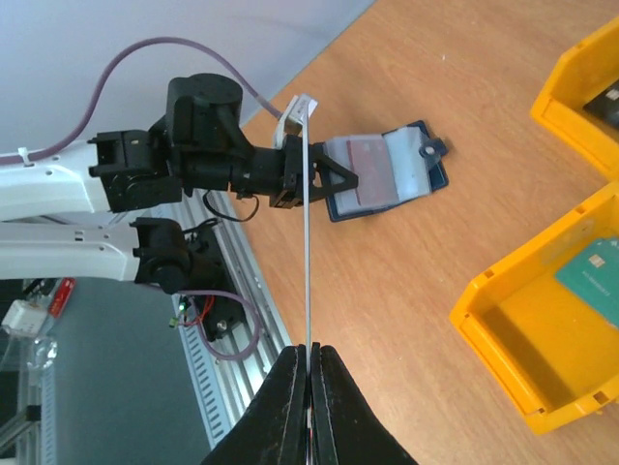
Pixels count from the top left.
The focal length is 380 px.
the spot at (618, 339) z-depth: 324 mm
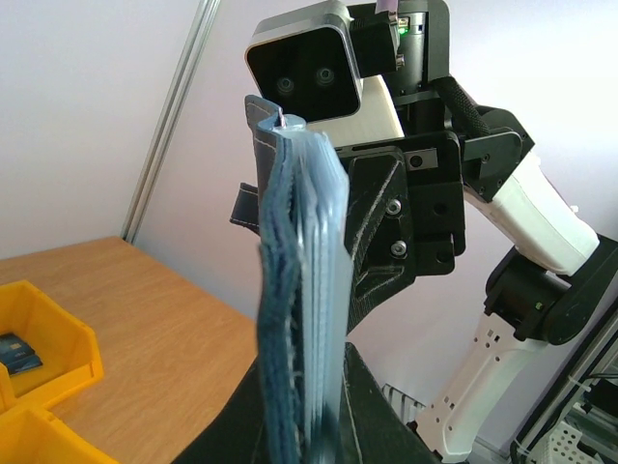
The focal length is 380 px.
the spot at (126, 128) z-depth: 799 mm
